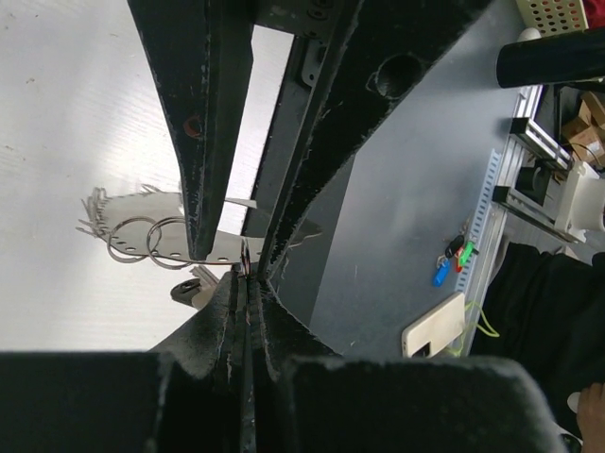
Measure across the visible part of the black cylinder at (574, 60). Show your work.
Physical span ~ 7.0 cm
Opposite edges: (569, 33), (578, 80)
Apparent span = sqrt((578 - 569)**2 + (80 - 33)**2) = 48 px
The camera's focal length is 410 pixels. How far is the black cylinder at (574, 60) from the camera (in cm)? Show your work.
Distance = focal length * physical span / apparent span = 410 * 7.0 / 48 = 59.8 cm
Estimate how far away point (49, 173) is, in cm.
31.2
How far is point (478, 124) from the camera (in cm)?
66.0
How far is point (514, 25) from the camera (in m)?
0.674
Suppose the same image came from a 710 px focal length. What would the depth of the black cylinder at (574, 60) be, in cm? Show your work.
Distance = focal length * physical span / apparent span = 710 * 7.0 / 48 = 103.5 cm
